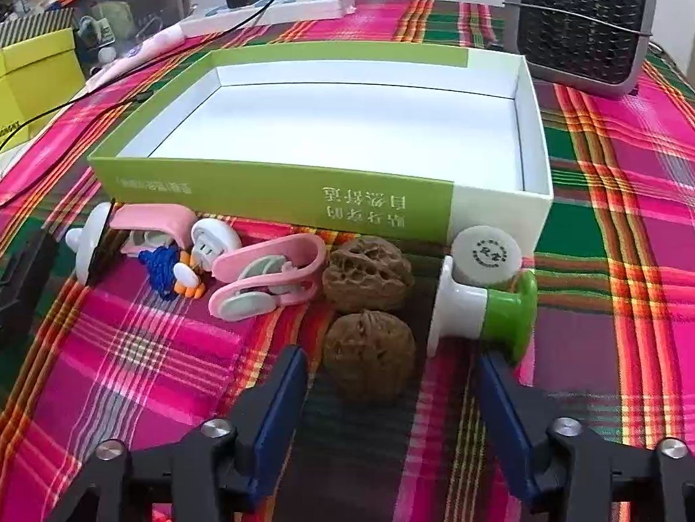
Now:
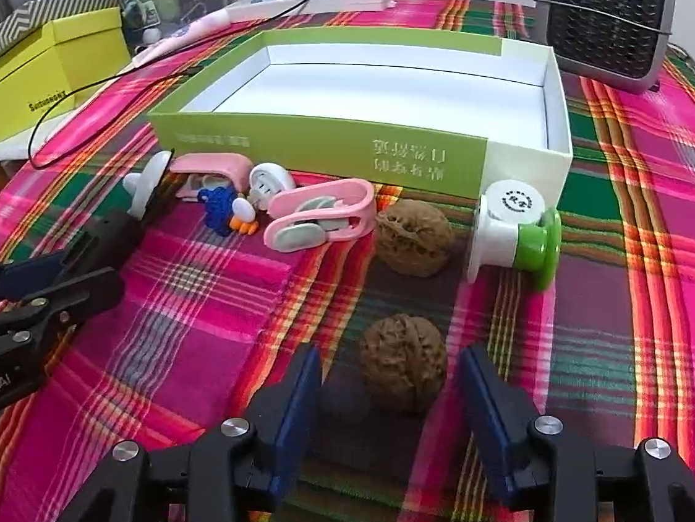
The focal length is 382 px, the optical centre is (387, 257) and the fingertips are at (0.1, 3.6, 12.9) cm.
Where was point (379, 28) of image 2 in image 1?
[336, 42]
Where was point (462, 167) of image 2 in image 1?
[425, 212]
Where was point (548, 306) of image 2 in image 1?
[526, 372]
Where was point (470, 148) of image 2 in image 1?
[434, 193]
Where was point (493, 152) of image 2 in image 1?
[460, 196]
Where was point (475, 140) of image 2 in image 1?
[440, 185]
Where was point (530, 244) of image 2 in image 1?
[502, 311]
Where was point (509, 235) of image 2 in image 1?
[476, 304]
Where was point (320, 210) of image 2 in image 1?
[267, 275]
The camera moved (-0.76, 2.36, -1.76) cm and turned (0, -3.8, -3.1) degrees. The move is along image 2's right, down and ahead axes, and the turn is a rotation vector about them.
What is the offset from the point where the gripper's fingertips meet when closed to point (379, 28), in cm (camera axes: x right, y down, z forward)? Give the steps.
Same point in image 1: (336, 42)
Lens distortion: too large to triangulate
Depth by eye ≈ 25.2 cm
Right of the camera ≈ -0.6 cm
Down from the camera ≈ -17.3 cm
From the fingertips = (right, down, depth) − fingertips = (-0.6, -17.3, 25.2) − (0.1, 3.6, 12.9) = (-0.7, -20.9, 12.3) cm
Between the fingers? no
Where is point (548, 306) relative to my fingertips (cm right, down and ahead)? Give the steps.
Same point in image 1: (526, 372)
Lens distortion: significant, but it mostly cancels in the depth
Corrected for the turn = (526, 372) rotated by (0, 3.8, 3.1) degrees = (549, 383)
Disparity in y = 383 − 306 = 77 px
Pixels from centre = 383 − 257 = 126 px
Depth = (focal length × move down − pixels from centre × move ahead) / disparity = (382 × 2.36 − 126 × (-1.76)) / 77 = (901.52 − (-221.76)) / 77 = 1123.28 / 77 = 14.6 cm
Right of the camera ≈ 6.6 cm
Down from the camera ≈ 2.0 cm
From the fingertips = (right, down, depth) − fingertips = (6.6, 2.0, 14.6) − (0.1, 3.6, 12.9) = (6.5, -1.6, 1.7) cm
Between the fingers? no
